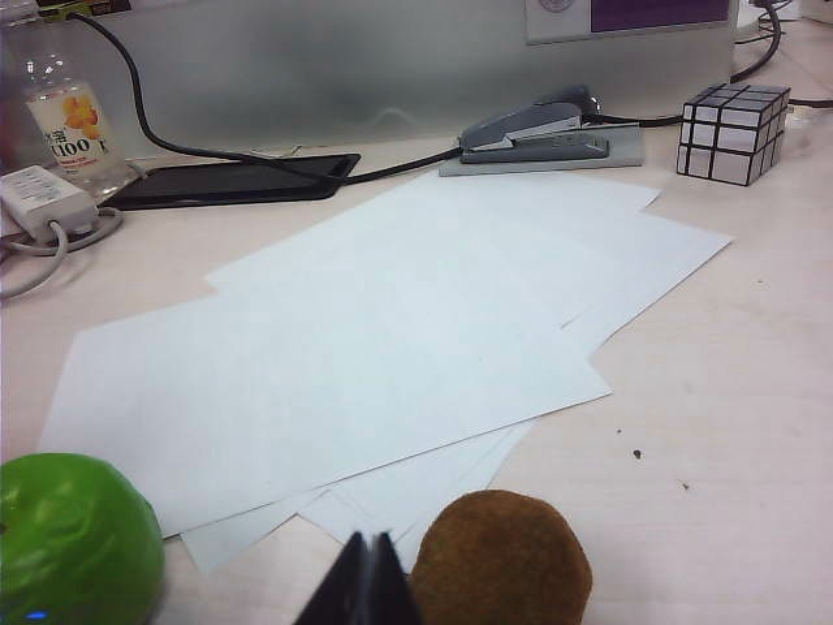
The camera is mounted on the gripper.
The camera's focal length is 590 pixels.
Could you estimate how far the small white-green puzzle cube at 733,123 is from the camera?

0.435 metres.

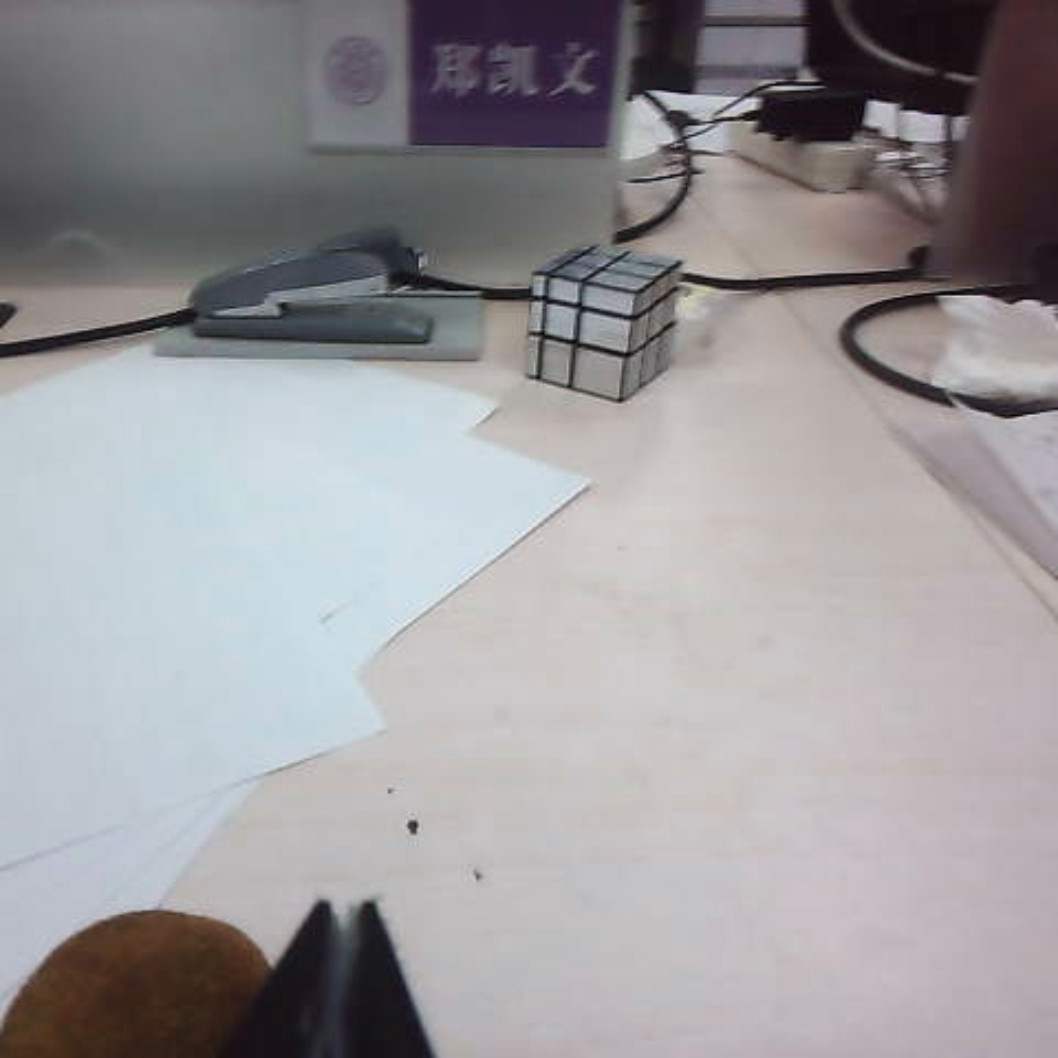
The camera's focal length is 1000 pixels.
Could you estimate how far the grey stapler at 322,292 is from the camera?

0.558 metres.

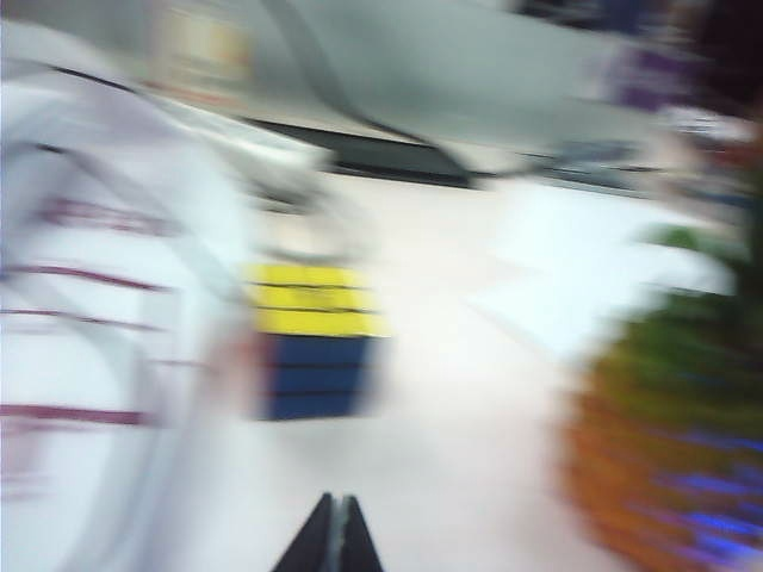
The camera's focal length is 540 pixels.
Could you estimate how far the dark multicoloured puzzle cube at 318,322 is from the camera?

0.255 metres.

